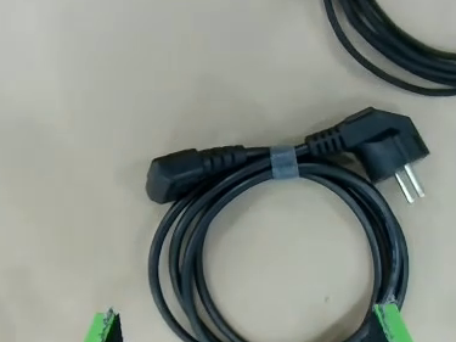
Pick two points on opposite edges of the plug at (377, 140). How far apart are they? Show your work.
Real size ≈ 3.3 cm
Edge pixels: (364, 168), (391, 113)
Size in pixels = √((391 - 364)² + (168 - 113)²) = 61 px
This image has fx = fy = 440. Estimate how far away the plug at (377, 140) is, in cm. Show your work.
Distance = focal length · real size / size in pixels = 440 · 3.3 / 61 = 23.8 cm
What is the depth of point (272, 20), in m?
0.236
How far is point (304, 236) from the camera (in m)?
0.261
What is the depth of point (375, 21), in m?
0.221
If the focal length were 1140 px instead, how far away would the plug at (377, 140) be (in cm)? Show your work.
Distance = focal length · real size / size in pixels = 1140 · 3.3 / 61 = 61.7 cm
